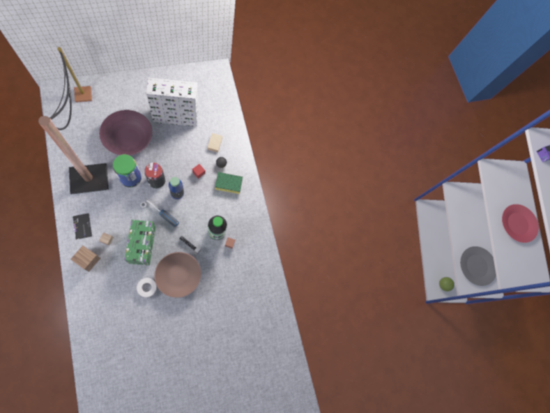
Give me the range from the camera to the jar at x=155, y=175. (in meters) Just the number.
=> 1.39
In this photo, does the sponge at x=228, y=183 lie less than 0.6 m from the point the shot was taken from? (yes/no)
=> no
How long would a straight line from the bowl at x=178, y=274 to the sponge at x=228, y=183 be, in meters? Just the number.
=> 0.37
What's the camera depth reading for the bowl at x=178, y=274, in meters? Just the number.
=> 1.40
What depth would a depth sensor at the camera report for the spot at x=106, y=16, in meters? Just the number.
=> 1.32
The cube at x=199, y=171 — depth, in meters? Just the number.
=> 1.49
